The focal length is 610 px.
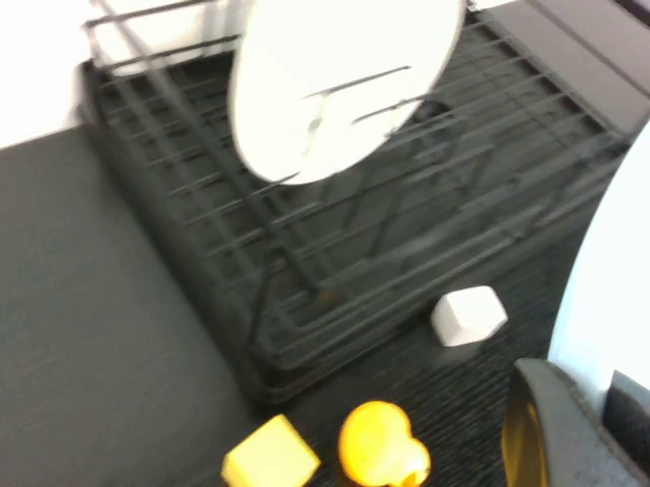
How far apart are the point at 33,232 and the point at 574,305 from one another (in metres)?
0.416

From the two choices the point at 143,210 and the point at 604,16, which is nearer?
the point at 143,210

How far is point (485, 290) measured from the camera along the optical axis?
1.475ft

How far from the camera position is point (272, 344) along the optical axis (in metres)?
0.409

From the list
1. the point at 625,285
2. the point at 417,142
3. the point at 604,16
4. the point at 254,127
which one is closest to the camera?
the point at 625,285

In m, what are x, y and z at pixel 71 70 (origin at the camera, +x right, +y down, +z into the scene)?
(-0.191, -0.140, 0.475)

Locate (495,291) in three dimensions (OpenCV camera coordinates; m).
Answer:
(0.137, 0.032, 0.485)

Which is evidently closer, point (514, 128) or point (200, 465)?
point (200, 465)

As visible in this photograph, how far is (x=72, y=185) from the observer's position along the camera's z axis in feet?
1.550

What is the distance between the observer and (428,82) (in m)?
0.489

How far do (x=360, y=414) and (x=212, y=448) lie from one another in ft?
0.298

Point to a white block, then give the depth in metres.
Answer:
(468, 314), 0.434 metres

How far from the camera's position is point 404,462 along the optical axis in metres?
0.360

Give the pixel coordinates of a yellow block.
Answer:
[270, 458]

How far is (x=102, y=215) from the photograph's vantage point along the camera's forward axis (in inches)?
18.12

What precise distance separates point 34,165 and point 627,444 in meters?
0.479

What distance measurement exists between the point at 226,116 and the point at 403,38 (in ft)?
0.579

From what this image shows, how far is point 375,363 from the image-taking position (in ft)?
1.401

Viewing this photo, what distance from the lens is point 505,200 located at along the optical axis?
549 mm

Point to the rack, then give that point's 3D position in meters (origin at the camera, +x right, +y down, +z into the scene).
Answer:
[354, 253], at (0.027, 0.001, 0.476)
